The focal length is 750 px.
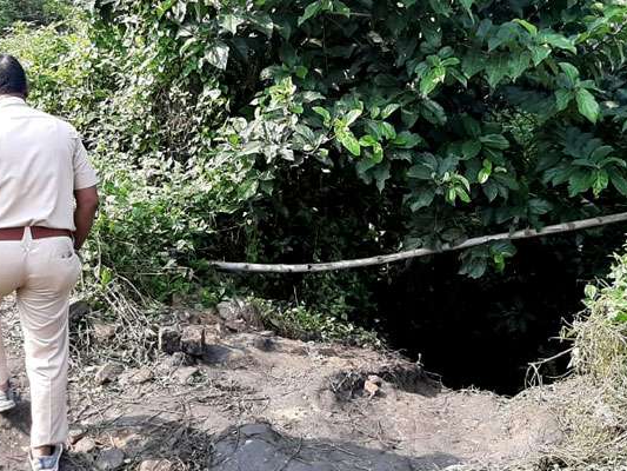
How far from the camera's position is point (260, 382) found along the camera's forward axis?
13.2ft

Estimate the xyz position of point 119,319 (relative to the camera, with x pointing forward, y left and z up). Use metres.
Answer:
(4.11, 1.07, -0.46)

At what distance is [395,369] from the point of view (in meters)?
4.61

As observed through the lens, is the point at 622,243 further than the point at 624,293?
Yes

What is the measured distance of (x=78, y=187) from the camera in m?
3.17

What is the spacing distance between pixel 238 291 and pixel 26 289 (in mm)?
2078

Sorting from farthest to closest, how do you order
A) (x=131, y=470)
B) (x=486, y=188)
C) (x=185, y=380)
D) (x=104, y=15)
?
1. (x=104, y=15)
2. (x=486, y=188)
3. (x=185, y=380)
4. (x=131, y=470)

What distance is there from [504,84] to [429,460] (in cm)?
243

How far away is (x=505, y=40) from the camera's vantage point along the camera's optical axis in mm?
4071

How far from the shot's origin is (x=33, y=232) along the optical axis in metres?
2.95

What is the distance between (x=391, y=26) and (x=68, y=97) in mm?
3027

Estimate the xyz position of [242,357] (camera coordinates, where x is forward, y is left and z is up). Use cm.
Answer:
(420, 40, -68)

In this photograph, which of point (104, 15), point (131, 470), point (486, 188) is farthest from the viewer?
point (104, 15)

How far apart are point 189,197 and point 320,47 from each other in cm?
130

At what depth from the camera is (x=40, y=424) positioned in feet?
10.1

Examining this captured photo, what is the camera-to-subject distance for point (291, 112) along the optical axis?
15.0ft

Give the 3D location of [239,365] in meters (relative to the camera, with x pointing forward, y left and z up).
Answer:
(4.13, 0.41, -0.72)

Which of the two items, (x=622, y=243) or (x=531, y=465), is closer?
(x=531, y=465)

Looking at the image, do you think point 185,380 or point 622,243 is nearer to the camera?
point 185,380

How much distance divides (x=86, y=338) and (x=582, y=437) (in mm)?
2556

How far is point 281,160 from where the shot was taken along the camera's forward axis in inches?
193

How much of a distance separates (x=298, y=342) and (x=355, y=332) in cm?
72

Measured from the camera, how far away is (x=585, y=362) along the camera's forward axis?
406 cm
